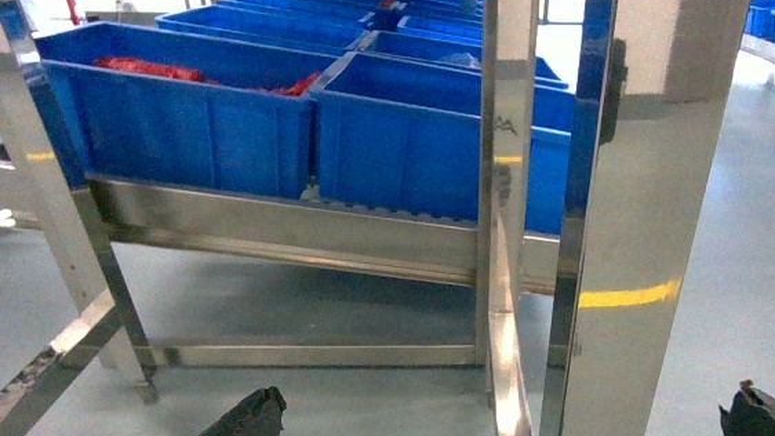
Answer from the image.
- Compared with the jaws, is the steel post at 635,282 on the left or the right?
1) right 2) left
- 1
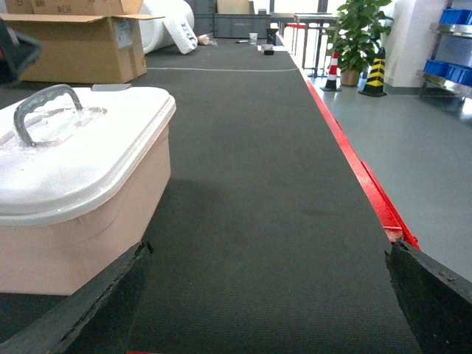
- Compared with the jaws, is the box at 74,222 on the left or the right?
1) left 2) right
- 1
